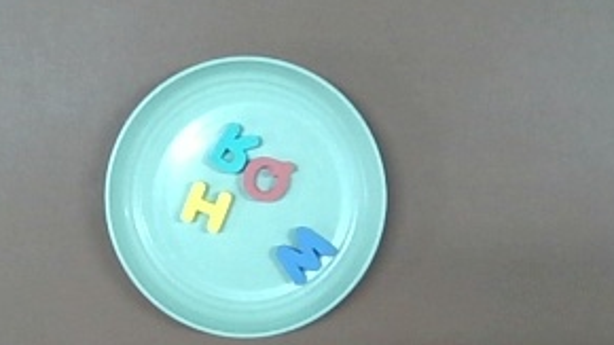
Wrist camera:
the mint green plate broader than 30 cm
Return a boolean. False
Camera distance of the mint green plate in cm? 60.5
